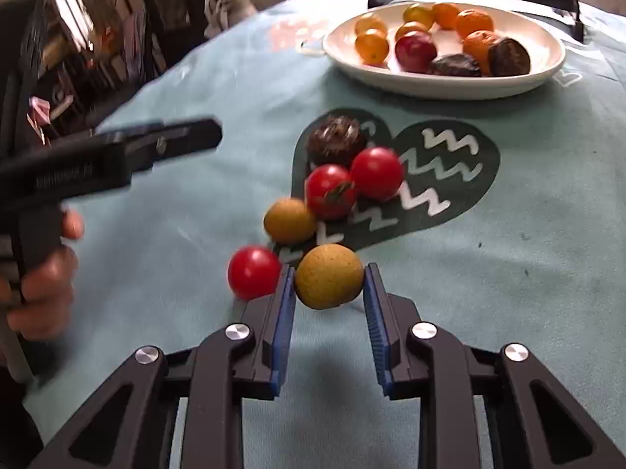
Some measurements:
Checking: how far is the small red tomato at pixel (254, 272) from the dark wrinkled brown fruit at pixel (336, 139)? I need it in inches. Digits only. -> 4.0
What's the round yellow-brown fruit at pixel (328, 276)'s width? I need it in inches. Digits only. -> 1.0
The desk at pixel (560, 269) or the white oval ceramic plate at pixel (441, 82): which one is nearer the camera? -> desk
